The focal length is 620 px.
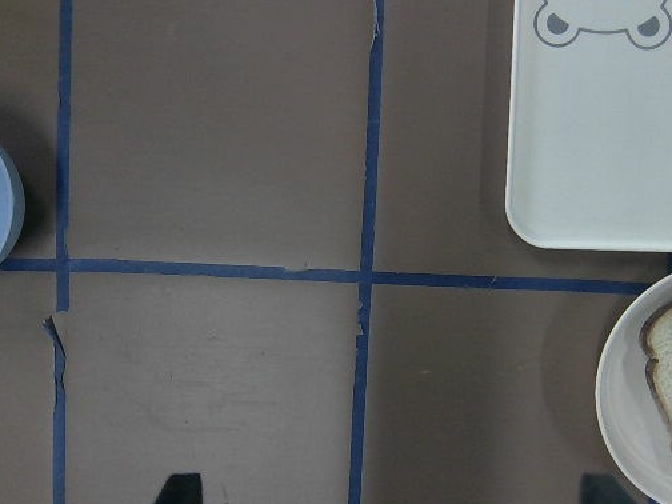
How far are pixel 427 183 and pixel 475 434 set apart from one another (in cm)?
20.5

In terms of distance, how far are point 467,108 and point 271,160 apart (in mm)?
158

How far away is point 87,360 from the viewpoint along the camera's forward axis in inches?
19.63

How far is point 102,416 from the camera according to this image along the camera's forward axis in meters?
0.500

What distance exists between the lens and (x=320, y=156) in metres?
0.488

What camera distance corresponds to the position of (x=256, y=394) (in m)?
0.497

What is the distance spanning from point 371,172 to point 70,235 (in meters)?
0.245

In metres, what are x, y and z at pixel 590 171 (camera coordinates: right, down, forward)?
(0.197, -0.063, 0.482)

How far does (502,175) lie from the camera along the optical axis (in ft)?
1.593

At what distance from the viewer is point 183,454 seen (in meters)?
0.500

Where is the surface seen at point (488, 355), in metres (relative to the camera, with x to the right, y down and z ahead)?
(0.122, 0.083, 0.492)

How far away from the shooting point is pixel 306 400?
1.629 feet

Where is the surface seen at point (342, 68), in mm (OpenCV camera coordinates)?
(5, -143, 485)

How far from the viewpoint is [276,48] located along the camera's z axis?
1.593 feet

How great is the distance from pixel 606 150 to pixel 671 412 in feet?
0.684

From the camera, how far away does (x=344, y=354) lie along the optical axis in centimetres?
49.4

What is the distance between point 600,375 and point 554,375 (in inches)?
1.47

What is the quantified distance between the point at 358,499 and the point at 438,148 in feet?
0.950
